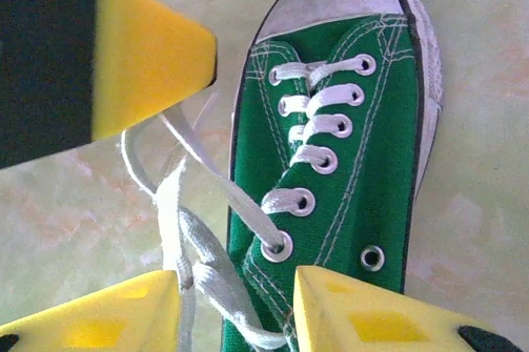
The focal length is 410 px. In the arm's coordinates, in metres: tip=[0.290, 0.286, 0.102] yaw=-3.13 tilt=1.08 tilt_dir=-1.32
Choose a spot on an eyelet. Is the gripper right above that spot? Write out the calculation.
Eyelet: pixel (371, 257)
Spot straight below the gripper: (282, 310)
Gap right in the picture: about 0.025 m
Gap up in the picture: about 0.017 m
Picture right, in the arm's axes = (cos(yaw), sin(yaw)) = (cos(-3.13), sin(-3.13)) = (-1.000, -0.012)
Picture up, in the arm's axes = (-sin(yaw), cos(yaw)) = (0.012, -1.000)
Move = gap right * picture right + gap up * picture up = 0.025 * (-1.000, -0.012) + 0.017 * (0.012, -1.000) = (-0.025, -0.017) m
New position = tip + move = (0.290, 0.286) + (-0.025, -0.017) = (0.265, 0.269) m
Distance to move = sqrt((-0.025)^2 + (-0.017)^2) = 0.030 m
Lined up (within 0.02 m)? 0.030 >= 0.02, so no
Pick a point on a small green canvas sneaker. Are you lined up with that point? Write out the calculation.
Small green canvas sneaker: pixel (339, 101)
Spot straight below the gripper: (282, 310)
Gap right in the picture: about 0.027 m
Gap up in the picture: about 0.071 m
Picture right, in the arm's axes = (cos(yaw), sin(yaw)) = (cos(-3.13), sin(-3.13)) = (-1.000, -0.012)
Picture up, in the arm's axes = (-sin(yaw), cos(yaw)) = (0.012, -1.000)
Move = gap right * picture right + gap up * picture up = 0.027 * (-1.000, -0.012) + 0.071 * (0.012, -1.000) = (-0.026, -0.071) m
New position = tip + move = (0.290, 0.286) + (-0.026, -0.071) = (0.264, 0.215) m
Distance to move = sqrt((-0.026)^2 + (-0.071)^2) = 0.076 m
Lined up (within 0.02 m)? 0.076 >= 0.02, so no
